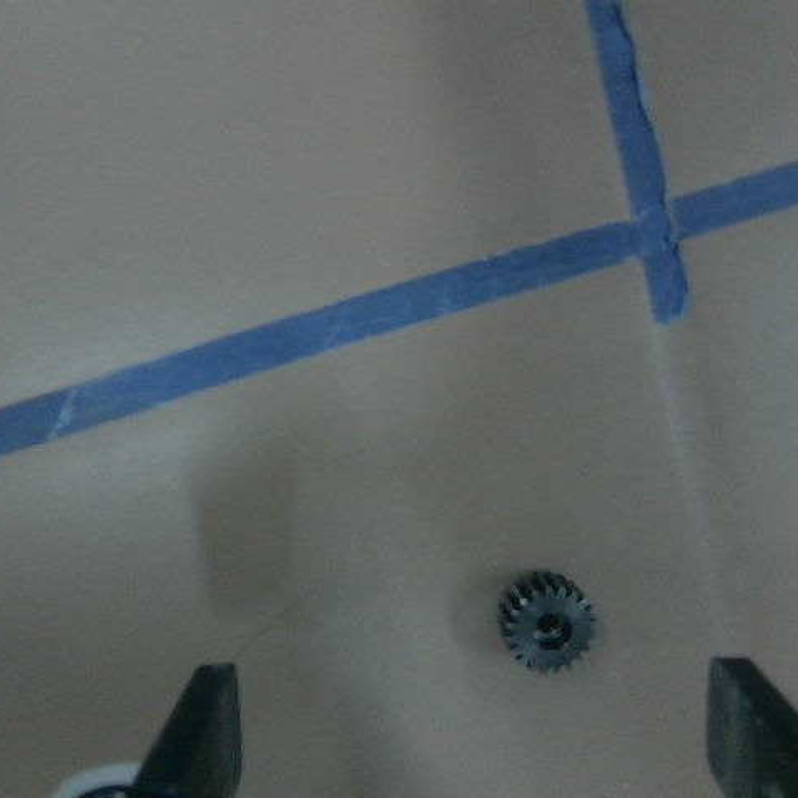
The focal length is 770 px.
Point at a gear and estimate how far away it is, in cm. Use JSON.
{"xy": [546, 614], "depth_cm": 18.2}
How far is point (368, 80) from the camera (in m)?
0.168
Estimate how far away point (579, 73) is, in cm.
17.3
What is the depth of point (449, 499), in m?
0.183
